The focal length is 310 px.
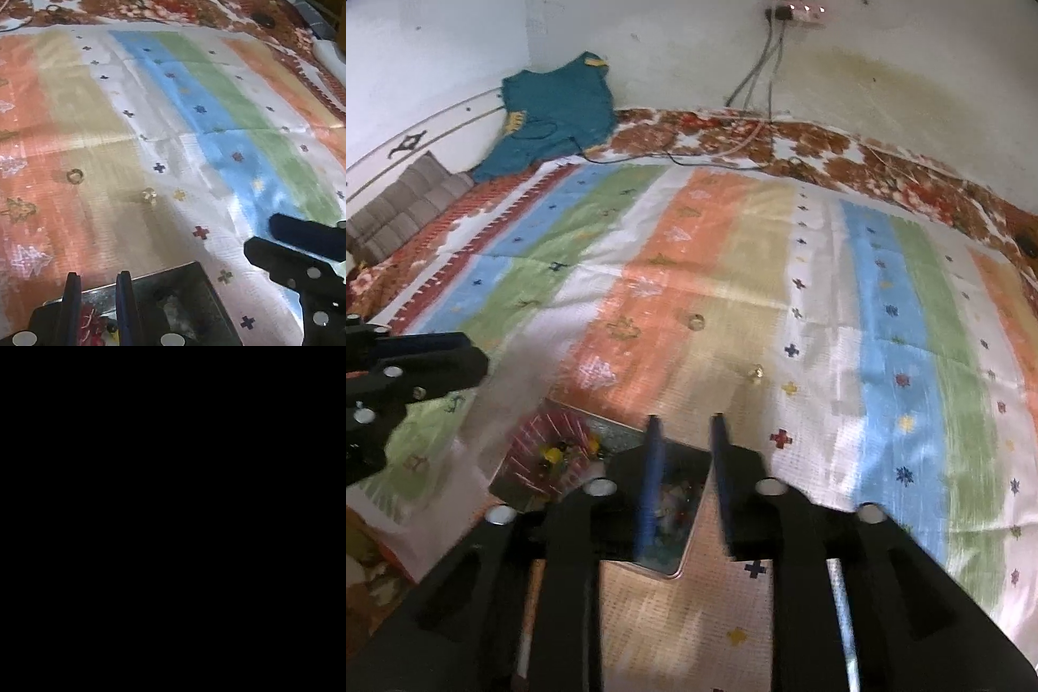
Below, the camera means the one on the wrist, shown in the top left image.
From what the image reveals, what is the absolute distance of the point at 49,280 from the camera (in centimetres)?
26.5

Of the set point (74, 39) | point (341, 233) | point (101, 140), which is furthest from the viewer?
point (74, 39)

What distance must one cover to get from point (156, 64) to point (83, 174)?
0.347 meters

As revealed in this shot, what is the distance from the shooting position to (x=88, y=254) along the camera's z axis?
0.297m

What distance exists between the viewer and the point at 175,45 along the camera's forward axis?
0.717 m

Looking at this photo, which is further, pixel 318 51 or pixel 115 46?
pixel 318 51

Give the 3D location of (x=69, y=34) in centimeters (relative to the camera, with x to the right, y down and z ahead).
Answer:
(-21.6, -32.2, 62.0)

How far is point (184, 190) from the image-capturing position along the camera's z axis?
39.1 centimetres

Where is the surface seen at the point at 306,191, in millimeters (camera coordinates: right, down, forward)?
(228, 24, 484)

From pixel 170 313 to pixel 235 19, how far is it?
98.6 centimetres

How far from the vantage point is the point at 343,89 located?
3.051ft

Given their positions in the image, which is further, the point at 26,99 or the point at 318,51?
the point at 318,51

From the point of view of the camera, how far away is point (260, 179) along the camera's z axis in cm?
45.7

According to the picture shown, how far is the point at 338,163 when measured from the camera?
583mm

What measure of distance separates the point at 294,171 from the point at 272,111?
174 millimetres

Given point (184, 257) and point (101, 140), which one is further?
point (101, 140)

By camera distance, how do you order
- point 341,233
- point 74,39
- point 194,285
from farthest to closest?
point 74,39
point 194,285
point 341,233

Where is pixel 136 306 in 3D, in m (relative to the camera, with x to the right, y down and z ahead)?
(-0.010, 0.039, 0.084)

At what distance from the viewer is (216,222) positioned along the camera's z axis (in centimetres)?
36.8

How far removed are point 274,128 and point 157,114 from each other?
9.53 inches

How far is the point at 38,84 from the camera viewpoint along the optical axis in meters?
0.465

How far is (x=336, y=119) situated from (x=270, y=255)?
73.8 cm

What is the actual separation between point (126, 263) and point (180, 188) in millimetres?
128
